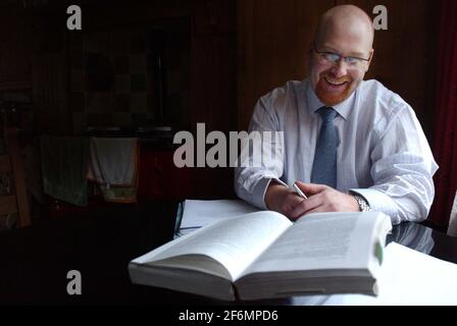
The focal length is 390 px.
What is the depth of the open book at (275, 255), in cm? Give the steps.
Edge pixels: (129, 262), (383, 262)
True size ≈ 28.8 cm
Size in pixels = 383 - 129 = 254 px
Distance = focal length · true size / size in pixels = 390 · 28.8 / 254 = 44.2 cm
